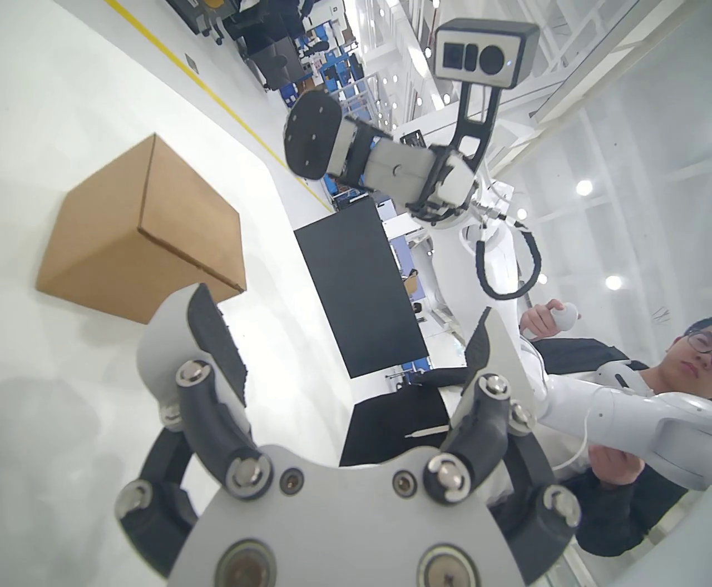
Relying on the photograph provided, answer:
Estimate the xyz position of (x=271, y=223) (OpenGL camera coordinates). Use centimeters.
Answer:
(-15.1, 14.6, -52.3)

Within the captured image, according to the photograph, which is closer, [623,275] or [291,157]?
[291,157]

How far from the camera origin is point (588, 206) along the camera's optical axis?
4500 millimetres

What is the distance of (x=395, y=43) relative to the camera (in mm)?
5485

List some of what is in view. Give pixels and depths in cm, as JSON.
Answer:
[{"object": "carton", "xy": [143, 227], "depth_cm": 12.3}]

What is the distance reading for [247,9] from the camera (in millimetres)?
2361

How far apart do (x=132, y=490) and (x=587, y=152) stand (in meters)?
6.574

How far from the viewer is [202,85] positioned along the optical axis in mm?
1952

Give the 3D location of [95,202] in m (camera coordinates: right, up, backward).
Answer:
(-0.144, 0.054, -0.143)

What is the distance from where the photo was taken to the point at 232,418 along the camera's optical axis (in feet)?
0.245

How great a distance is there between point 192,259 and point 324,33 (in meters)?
5.254

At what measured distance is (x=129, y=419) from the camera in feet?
0.520

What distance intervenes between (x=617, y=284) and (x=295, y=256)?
5.966 metres

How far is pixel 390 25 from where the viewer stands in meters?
5.327

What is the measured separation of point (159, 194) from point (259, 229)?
0.329 m

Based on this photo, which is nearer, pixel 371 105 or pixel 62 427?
pixel 62 427

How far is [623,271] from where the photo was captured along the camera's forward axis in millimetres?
4138

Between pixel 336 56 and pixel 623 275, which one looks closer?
pixel 623 275
